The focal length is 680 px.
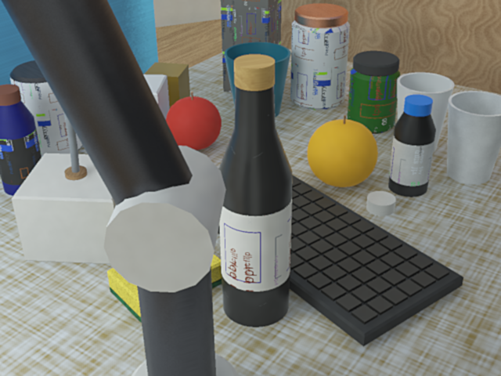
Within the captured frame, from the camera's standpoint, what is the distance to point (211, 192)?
40.6 centimetres

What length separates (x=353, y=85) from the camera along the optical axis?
0.89 m

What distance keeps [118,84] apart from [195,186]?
0.252 feet

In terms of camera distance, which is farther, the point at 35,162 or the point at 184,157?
the point at 35,162

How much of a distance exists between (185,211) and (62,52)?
104mm

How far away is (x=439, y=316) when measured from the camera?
598mm

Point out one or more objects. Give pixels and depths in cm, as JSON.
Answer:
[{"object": "jar", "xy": [319, 56], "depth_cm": 93.3}]

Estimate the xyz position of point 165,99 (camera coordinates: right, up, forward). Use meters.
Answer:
(-0.115, 0.119, 0.912)

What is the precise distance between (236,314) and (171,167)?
241mm

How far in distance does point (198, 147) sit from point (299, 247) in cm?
25.0

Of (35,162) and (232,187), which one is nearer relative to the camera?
(232,187)

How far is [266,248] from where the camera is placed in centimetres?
54.7

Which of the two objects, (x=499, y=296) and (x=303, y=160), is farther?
(x=303, y=160)

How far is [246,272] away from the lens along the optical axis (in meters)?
0.56

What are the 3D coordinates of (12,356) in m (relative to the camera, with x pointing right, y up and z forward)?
(-0.197, -0.140, 0.560)

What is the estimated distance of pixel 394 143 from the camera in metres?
0.76

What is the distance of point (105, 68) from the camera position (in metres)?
0.35

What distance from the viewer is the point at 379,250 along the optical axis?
0.66 meters
